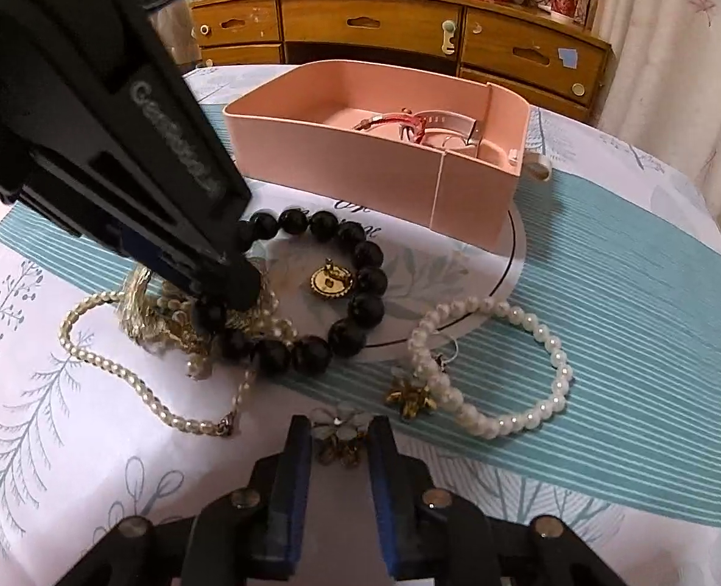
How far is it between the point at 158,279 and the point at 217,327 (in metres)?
0.058

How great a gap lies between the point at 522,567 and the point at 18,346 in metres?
0.250

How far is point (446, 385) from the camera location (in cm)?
12.4

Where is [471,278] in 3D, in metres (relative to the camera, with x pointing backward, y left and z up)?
(-0.175, -0.053, 0.008)

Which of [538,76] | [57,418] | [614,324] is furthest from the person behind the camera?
[538,76]

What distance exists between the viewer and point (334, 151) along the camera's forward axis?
0.186 meters

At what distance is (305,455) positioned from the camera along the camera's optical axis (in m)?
0.097

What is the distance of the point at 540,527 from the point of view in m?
0.062

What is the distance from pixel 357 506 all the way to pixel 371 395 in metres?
0.042

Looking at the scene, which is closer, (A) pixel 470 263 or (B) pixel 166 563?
(B) pixel 166 563

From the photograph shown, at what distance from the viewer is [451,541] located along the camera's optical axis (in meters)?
0.060

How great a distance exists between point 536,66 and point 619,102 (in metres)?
0.249

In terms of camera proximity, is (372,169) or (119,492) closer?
(119,492)

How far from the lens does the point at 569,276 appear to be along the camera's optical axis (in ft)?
0.588

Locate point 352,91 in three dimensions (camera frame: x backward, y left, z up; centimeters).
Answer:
(-28.0, 0.5, 17.0)

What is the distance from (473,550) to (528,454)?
78mm

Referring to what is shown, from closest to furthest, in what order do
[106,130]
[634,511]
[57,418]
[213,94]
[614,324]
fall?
[106,130] < [634,511] < [57,418] < [614,324] < [213,94]

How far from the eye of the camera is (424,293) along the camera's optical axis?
169 mm

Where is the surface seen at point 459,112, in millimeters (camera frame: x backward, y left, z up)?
(-256, -77, 139)

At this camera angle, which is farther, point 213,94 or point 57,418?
point 213,94

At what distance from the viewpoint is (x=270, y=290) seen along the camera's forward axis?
6.54 inches

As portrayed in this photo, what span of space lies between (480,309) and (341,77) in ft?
0.740

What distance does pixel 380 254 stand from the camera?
17.1 cm
